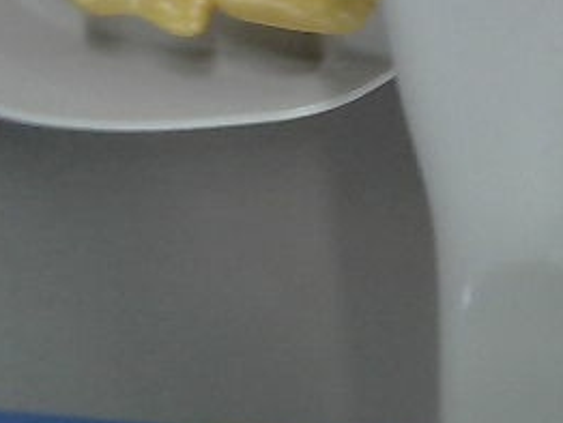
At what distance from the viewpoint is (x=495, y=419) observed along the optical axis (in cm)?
14.6

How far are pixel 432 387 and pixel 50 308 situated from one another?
0.488ft

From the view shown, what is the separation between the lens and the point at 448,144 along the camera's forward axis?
0.145 meters

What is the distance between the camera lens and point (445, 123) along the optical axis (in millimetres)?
144

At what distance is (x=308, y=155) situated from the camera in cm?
34.0

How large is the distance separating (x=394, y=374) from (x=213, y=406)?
7.4 centimetres

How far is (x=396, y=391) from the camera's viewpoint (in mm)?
367

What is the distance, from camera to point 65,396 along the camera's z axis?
41.8 cm

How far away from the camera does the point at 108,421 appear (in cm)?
41.5

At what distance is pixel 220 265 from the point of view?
36.9 centimetres

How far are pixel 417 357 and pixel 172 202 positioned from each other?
0.103 m

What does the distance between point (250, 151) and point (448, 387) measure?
0.204m

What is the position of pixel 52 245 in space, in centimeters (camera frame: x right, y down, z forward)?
(-8.3, 1.2, 38.9)

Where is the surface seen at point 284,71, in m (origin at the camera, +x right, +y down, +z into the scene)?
(0.001, -0.046, 0.326)

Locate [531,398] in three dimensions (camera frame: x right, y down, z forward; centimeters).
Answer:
(3.6, 2.7, 14.4)

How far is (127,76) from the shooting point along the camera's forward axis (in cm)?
34.2

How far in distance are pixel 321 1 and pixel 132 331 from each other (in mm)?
164
